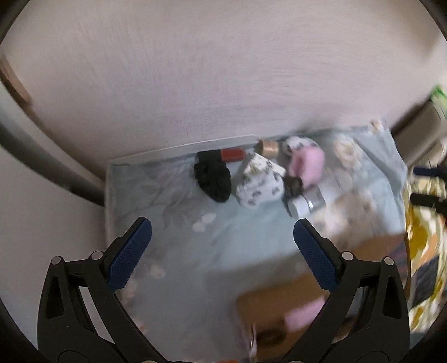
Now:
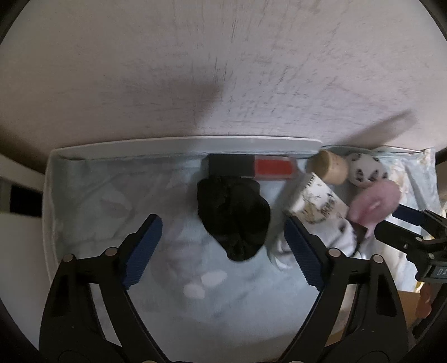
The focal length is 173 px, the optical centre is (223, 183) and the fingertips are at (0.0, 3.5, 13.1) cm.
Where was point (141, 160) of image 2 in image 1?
[163, 161]
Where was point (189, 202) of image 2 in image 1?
[191, 177]
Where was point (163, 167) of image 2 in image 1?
[175, 163]
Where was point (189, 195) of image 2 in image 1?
[191, 174]
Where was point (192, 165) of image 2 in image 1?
[190, 159]
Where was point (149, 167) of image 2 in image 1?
[168, 164]
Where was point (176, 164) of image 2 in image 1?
[182, 160]
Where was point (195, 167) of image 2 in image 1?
[192, 160]
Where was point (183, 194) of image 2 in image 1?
[187, 174]
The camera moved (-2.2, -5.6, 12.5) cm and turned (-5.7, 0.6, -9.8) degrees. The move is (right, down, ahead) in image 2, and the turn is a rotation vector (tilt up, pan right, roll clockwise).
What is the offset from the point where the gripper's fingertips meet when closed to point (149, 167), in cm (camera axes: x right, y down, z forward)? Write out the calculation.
Same point in image 1: (168, 164)
Lens distortion: too large to triangulate
Depth ≈ 13.8 cm
Right of the camera ≈ -6.3 cm
Down from the camera ≈ -1.3 cm
Offset = (right, down, depth) - fingertips = (-6.3, -1.3, 13.8) - (0.0, 3.5, 13.1) = (-6.3, -4.8, 0.7) cm
Between the fingers? no
